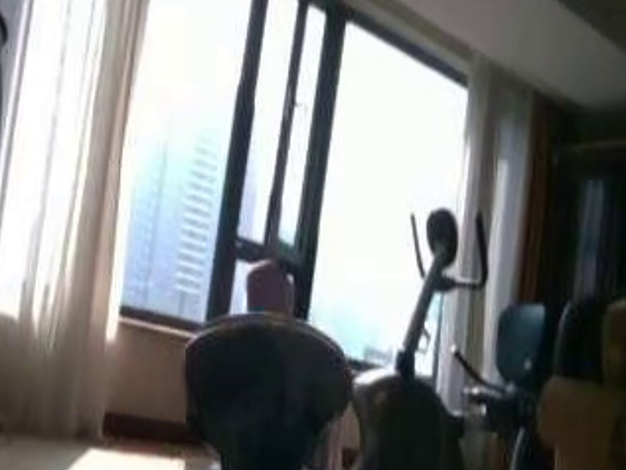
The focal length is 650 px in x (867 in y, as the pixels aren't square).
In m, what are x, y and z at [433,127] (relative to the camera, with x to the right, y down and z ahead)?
(0.864, -0.590, 4.953)

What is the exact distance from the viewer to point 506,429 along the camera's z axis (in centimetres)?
396.1

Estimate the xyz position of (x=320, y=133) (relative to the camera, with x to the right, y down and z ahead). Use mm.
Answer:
(32, -503, 4347)

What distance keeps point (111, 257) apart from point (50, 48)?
2.747ft

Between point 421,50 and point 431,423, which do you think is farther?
point 421,50

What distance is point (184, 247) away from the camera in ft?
12.333

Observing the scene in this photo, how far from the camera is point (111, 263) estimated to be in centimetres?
321.5

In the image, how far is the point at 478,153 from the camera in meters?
4.977

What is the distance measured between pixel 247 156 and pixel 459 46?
179.0cm

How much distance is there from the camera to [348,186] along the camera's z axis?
450.1 cm

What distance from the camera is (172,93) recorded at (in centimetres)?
371.7

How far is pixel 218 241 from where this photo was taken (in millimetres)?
3888

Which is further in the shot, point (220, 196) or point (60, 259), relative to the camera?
point (220, 196)

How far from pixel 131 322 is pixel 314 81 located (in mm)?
1760

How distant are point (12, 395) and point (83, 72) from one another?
1262 millimetres

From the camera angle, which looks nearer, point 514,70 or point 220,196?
point 220,196

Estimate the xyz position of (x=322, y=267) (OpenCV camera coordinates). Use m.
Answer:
(0.048, 0.169, 4.374)

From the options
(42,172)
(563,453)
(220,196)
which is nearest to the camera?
(563,453)

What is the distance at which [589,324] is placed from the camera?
107.61 inches

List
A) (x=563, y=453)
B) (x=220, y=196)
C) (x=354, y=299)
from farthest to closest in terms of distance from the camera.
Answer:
(x=354, y=299)
(x=220, y=196)
(x=563, y=453)

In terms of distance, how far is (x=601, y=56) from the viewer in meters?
4.311

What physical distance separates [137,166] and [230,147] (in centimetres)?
62.0

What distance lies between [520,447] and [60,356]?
261.1cm
